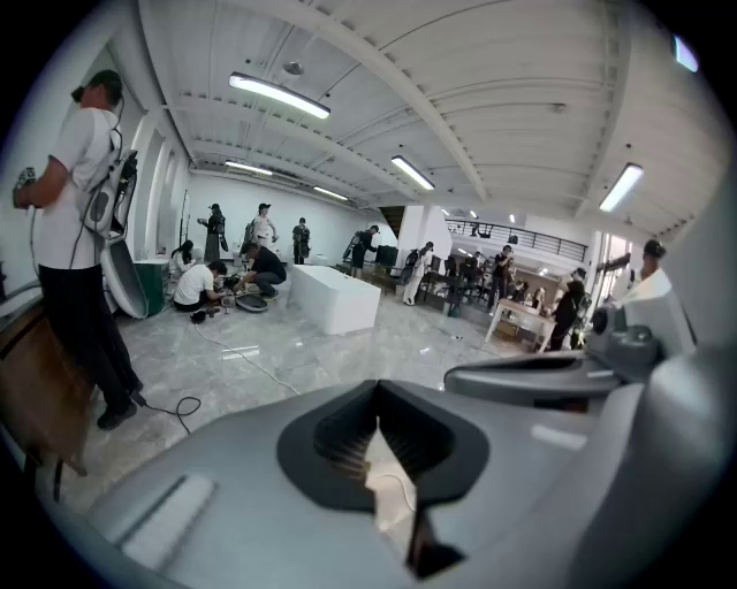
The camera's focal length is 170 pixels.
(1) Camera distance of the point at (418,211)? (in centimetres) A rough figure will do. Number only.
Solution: 368
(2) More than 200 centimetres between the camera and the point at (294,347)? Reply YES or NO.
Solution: NO
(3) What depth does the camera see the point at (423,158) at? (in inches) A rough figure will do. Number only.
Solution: 92
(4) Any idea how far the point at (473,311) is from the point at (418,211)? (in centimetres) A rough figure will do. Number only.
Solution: 251
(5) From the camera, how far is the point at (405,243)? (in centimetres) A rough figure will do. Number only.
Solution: 375
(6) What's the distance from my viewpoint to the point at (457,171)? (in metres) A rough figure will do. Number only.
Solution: 2.39
